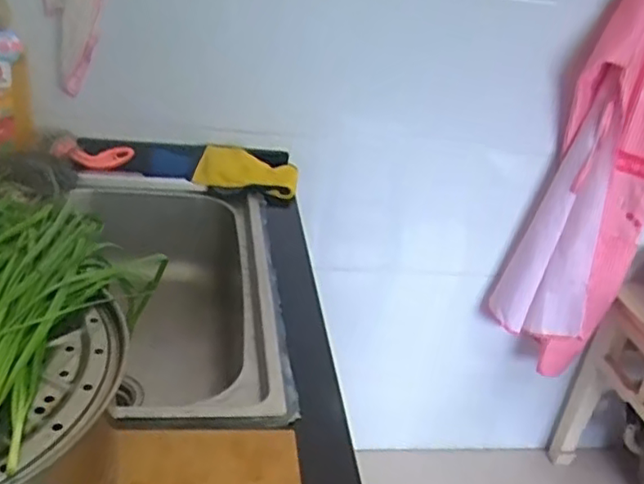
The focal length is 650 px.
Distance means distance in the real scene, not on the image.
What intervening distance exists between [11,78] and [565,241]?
1116mm

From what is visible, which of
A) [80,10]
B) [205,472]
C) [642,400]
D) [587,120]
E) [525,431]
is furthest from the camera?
[525,431]

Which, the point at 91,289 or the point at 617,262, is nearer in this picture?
the point at 91,289

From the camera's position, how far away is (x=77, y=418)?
39.2cm

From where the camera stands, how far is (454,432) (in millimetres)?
1651

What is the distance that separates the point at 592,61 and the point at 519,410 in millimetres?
884

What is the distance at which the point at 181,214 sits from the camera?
3.701 feet

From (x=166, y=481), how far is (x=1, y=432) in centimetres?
21.2

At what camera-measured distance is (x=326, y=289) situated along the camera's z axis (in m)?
1.440

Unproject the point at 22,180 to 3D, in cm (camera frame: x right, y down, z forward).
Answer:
(-48.0, -9.9, 104.0)

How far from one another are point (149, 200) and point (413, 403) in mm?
852

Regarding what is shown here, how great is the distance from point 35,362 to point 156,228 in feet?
2.445

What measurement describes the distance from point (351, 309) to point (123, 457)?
939 mm

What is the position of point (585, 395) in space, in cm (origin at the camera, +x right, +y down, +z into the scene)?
(63.5, 36.9, 156.6)

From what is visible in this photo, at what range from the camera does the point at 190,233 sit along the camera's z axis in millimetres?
1142

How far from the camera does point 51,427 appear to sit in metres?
0.384

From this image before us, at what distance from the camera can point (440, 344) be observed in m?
1.523

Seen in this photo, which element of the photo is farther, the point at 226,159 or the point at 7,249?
the point at 226,159

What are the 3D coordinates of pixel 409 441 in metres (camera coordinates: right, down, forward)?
(0.225, 0.511, 1.662)

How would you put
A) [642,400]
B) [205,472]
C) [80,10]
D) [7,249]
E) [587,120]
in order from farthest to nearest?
[642,400] → [587,120] → [80,10] → [205,472] → [7,249]

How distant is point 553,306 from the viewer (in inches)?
54.99

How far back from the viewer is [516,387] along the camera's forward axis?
160.1cm
